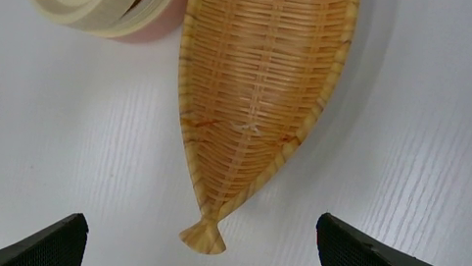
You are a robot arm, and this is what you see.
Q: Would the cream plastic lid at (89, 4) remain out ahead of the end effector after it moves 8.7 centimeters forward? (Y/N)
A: Y
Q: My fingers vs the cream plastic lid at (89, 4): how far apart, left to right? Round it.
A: left: 3 inches
